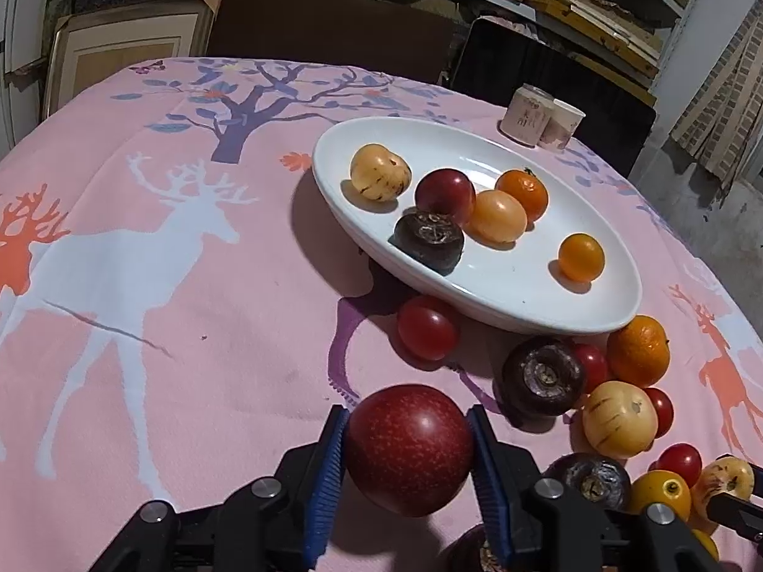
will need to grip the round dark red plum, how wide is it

1.4 inches

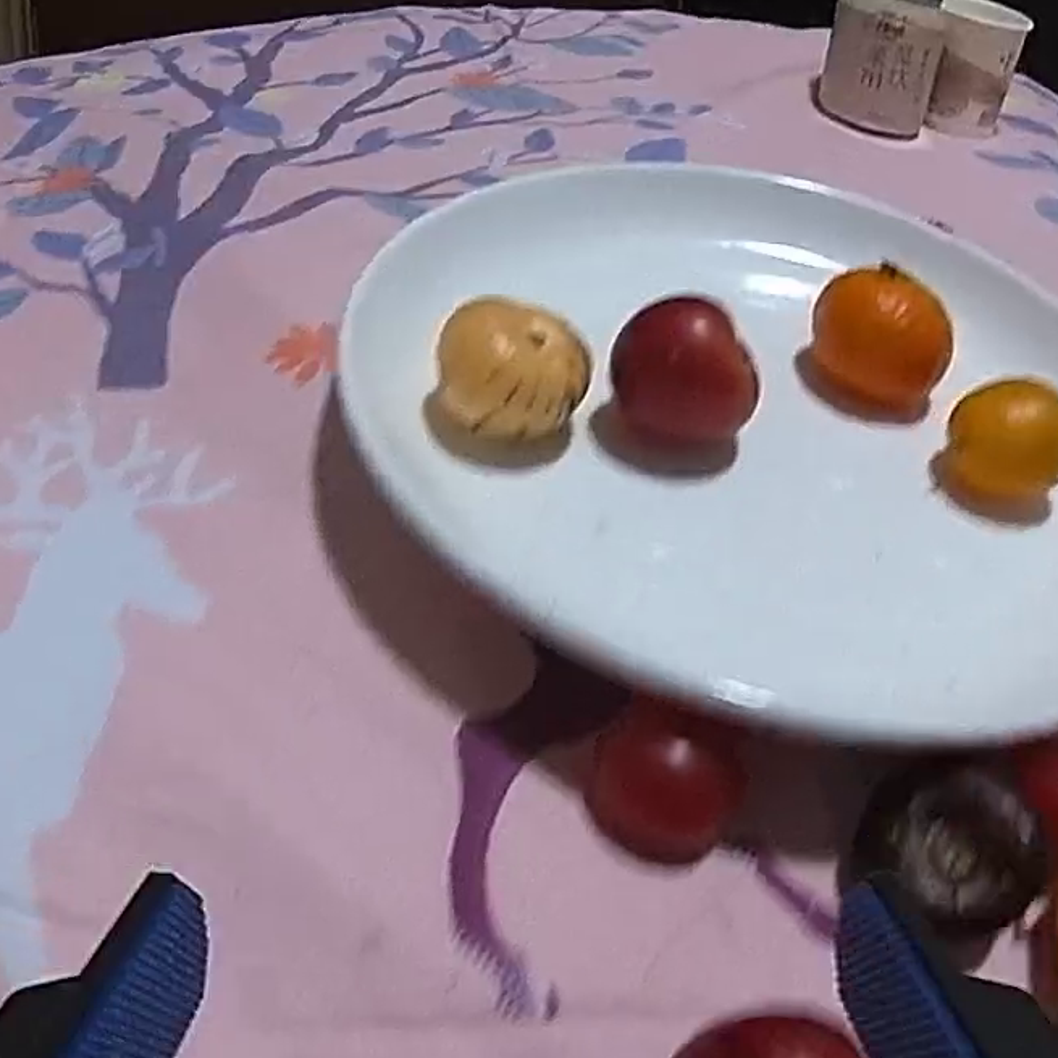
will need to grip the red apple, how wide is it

1.4 inches

